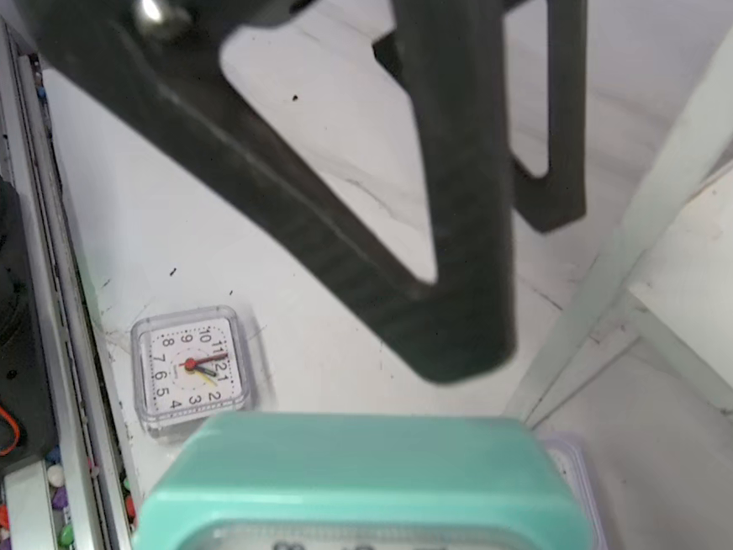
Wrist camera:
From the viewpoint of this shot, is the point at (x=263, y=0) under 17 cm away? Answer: Yes.
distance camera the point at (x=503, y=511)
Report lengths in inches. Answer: 2.8 in.
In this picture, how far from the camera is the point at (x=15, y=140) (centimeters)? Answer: 42.9 cm.
